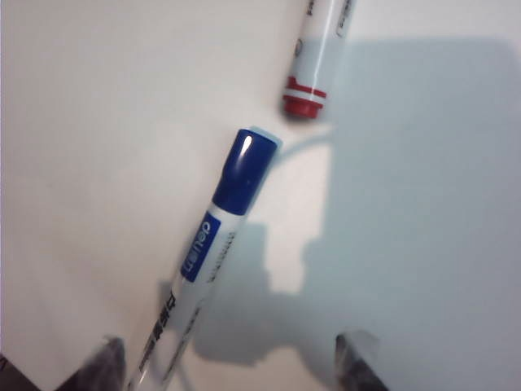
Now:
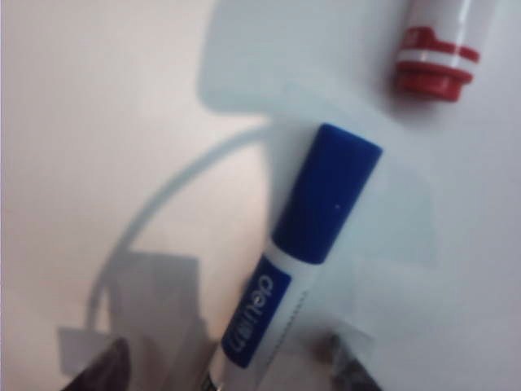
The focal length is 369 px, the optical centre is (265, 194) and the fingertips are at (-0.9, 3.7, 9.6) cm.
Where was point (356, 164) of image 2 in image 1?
[260, 152]
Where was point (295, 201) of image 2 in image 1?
[225, 176]
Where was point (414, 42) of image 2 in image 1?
[288, 85]
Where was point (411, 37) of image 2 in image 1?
[288, 82]
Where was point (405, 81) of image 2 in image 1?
[287, 106]
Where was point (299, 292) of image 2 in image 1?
[227, 232]
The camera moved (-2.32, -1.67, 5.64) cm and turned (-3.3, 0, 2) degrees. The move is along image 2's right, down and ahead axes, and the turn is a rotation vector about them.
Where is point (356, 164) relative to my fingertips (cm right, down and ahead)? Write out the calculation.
In image 1: (260, 152)
Lens distortion: small
Corrected for the turn = (260, 152) rotated by (3.3, 0, -2) degrees = (258, 131)
Disparity in x = 258 - 356 = -98 px
Pixels from centre = 258 - 265 = -7 px
Depth = (focal length * move right - pixels from centre * move ahead) / disparity = (369 * (-2.32) - (-7) * 5.64) / (-98) = (-856.08 - (-39.48)) / (-98) = -816.6 / (-98) = 8.3 cm
Right of the camera = (x - centre x) * depth / focal length = (356 - 265) * 8.3 / 369 = 2.0 cm
Down from the camera = (y - centre y) * depth / focal length = (164 - 194) * 8.3 / 369 = -0.7 cm
Offset = (right, down, depth) - fingertips = (2.0, -0.7, 8.3) - (-0.9, 3.7, 9.6) = (2.9, -4.4, -1.3) cm
Between the fingers? no
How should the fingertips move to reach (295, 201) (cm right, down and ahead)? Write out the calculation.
In image 1: (225, 176)
Lens distortion: small
Corrected for the turn = (225, 176) rotated by (3.3, 0, -2) degrees = (224, 156)
Disparity in x = 224 - 295 = -71 px
Pixels from centre = 224 - 265 = -41 px
Depth = (focal length * move right - pixels from centre * move ahead) / disparity = (369 * (-2.32) - (-41) * 5.64) / (-71) = (-856.08 - (-231.24)) / (-71) = -624.84 / (-71) = 8.8 cm
Right of the camera = (x - centre x) * depth / focal length = (295 - 265) * 8.8 / 369 = 0.7 cm
Down from the camera = (y - centre y) * depth / focal length = (201 - 194) * 8.8 / 369 = 0.2 cm
Offset = (right, down, depth) - fingertips = (0.7, 0.2, 8.8) - (-0.9, 3.7, 9.6) = (1.6, -3.5, -0.8) cm
Between the fingers? no
